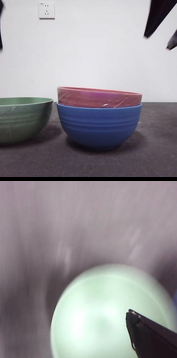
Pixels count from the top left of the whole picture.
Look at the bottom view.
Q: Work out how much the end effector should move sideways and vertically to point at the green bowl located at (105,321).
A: 6.2 cm right, 9.8 cm down
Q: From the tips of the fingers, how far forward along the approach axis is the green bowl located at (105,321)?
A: 14.6 cm
